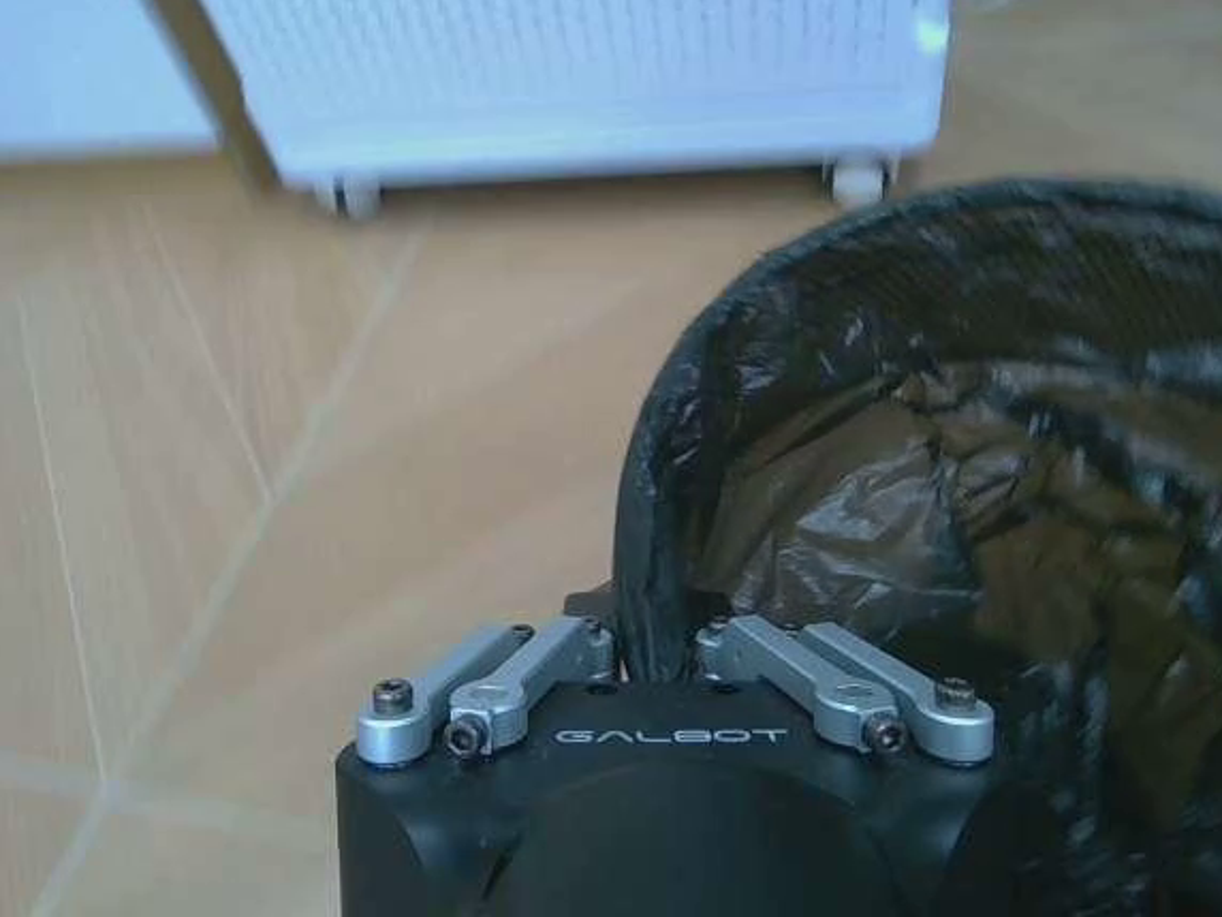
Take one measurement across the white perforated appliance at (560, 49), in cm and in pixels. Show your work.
Actual span: about 53.8 cm
Opposite edges: (227, 49), (945, 49)
Apparent span = 945 - 227 = 718 px
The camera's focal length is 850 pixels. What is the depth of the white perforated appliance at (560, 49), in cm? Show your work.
Distance from the camera = focal length * actual span / apparent span = 850 * 53.8 / 718 = 63.7 cm
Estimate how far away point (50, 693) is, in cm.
49.7
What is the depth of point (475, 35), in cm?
61.4
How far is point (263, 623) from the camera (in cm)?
50.3
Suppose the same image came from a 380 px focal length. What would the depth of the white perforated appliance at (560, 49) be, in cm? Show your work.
Distance from the camera = focal length * actual span / apparent span = 380 * 53.8 / 718 = 28.5 cm
